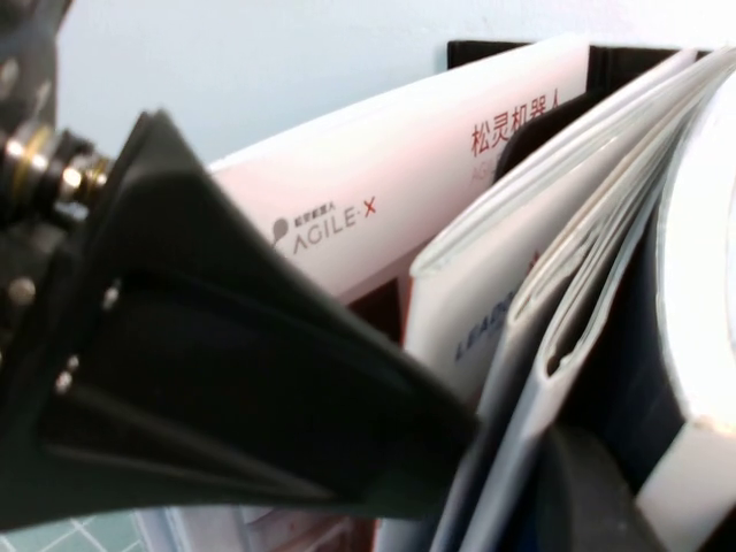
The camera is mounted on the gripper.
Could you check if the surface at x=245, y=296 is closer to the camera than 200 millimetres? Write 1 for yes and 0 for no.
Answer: 1
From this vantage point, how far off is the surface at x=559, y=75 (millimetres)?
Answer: 269 millimetres.
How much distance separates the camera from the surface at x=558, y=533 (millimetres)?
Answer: 85 millimetres.
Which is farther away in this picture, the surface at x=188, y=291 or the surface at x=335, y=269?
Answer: The surface at x=335, y=269 is more distant.
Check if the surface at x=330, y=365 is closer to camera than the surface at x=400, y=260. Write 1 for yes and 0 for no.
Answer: 1
